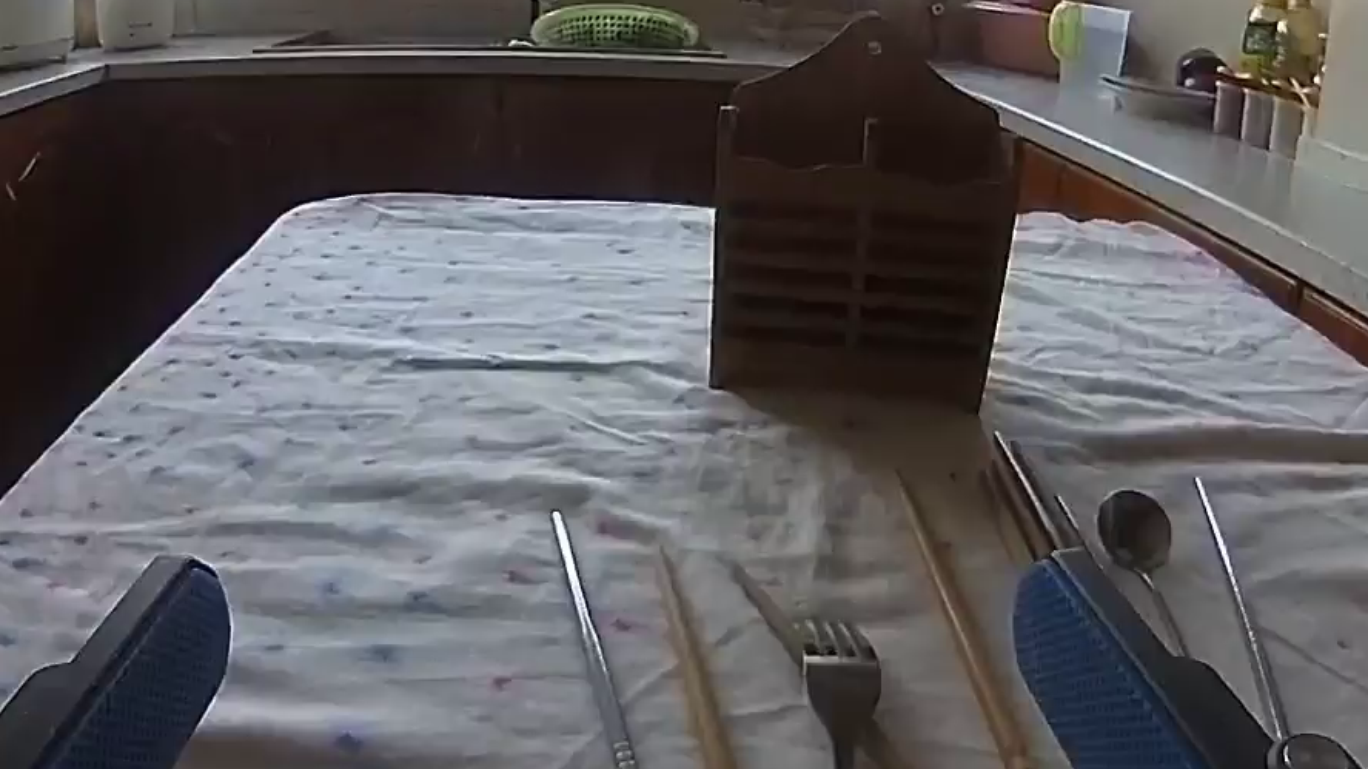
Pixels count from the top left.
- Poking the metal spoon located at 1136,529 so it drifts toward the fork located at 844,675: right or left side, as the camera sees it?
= right
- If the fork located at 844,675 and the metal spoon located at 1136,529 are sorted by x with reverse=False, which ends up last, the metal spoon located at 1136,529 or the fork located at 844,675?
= the metal spoon
